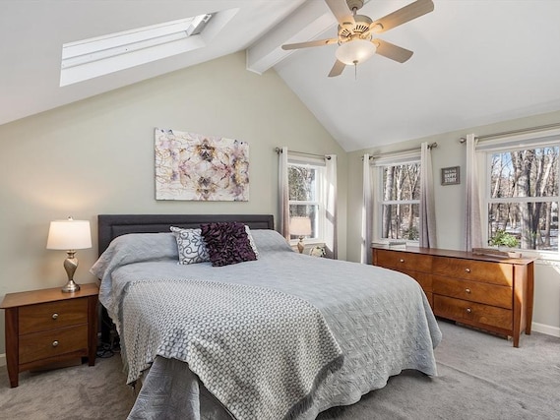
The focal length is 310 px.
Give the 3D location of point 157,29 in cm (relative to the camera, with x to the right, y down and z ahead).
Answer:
(-110, -164, 288)

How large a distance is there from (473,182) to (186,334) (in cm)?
345

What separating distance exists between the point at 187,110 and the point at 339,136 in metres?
2.35

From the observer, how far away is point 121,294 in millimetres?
2089

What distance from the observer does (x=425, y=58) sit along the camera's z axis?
10.3ft

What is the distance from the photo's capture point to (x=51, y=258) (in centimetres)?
281

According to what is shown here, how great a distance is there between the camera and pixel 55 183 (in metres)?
2.83

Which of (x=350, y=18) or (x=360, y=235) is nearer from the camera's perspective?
(x=350, y=18)

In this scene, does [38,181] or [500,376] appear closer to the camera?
[500,376]

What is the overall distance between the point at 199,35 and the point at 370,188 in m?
2.95

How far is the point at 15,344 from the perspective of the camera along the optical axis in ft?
7.41

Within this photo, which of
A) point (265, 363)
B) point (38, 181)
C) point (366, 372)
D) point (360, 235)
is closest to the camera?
point (265, 363)

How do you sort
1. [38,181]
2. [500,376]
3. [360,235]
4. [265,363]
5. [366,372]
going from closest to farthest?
1. [265,363]
2. [366,372]
3. [500,376]
4. [38,181]
5. [360,235]

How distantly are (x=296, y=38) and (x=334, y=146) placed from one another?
2.03m

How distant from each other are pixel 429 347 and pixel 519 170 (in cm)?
240

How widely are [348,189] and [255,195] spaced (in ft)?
5.81

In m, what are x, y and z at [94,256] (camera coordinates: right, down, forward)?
(-1.72, 0.43, 3.00)

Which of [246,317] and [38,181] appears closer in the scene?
[246,317]

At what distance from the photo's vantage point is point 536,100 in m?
3.00

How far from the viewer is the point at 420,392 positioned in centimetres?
203

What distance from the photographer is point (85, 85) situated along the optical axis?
2598 millimetres

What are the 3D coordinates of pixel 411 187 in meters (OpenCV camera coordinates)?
(1.87, -0.32, 4.36)

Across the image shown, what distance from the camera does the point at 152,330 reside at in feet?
4.61
